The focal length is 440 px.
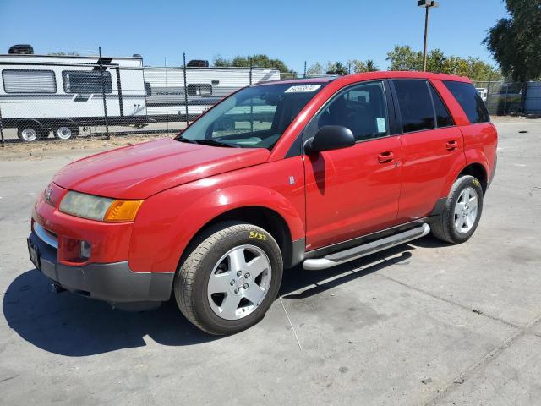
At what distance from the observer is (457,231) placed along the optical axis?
15.4 ft

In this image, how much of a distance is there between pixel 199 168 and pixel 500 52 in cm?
3589

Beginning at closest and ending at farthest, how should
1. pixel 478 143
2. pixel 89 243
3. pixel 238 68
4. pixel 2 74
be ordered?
1. pixel 89 243
2. pixel 478 143
3. pixel 2 74
4. pixel 238 68

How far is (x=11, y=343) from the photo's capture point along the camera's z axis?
3.00 m

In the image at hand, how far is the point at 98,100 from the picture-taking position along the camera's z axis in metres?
17.2

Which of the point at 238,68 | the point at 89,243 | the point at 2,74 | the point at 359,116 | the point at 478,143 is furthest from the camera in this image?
the point at 238,68

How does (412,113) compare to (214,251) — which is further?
(412,113)

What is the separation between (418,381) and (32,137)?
17.5 m

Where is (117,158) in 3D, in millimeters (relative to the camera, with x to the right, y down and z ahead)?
(-1189, -344, 3400)

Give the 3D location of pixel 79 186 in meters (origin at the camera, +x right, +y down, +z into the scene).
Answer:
(-1.26, -0.11, 2.88)

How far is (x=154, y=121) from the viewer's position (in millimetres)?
18391

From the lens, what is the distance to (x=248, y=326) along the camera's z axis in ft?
10.2

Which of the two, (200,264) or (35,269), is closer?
(200,264)

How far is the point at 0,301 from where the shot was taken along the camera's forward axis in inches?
142

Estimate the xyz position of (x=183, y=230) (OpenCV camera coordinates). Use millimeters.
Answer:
(-532, 169, 2695)

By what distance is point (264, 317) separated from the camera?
3.32 metres

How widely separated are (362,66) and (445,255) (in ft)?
200

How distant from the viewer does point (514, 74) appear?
3198 cm

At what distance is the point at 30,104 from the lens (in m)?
16.1

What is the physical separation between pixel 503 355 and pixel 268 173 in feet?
6.25

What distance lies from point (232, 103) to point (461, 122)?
2.38m

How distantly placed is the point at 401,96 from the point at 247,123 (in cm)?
145

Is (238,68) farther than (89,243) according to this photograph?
Yes
